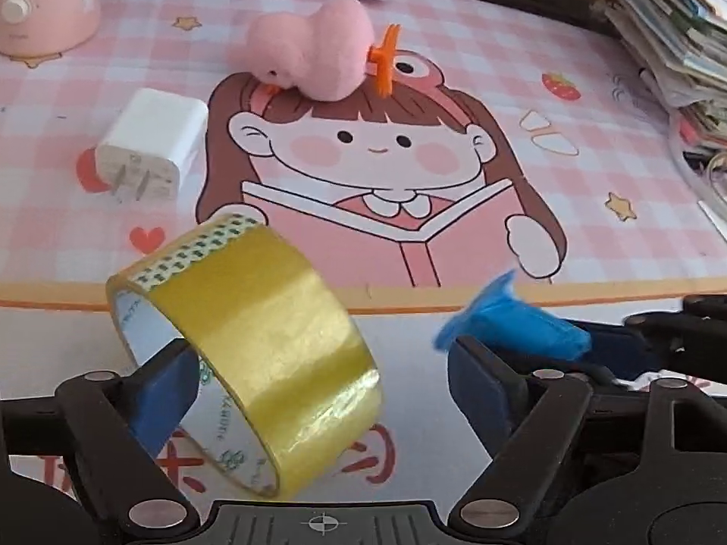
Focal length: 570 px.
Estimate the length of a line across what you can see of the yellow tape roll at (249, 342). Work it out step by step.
Real size ≈ 7.8 cm
Edges: (173, 241), (332, 465)
Size in the image = √((332 − 173)² + (465 − 241)²) = 275 px
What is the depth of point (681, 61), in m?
0.385
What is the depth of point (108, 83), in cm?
32.4
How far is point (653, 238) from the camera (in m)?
0.336
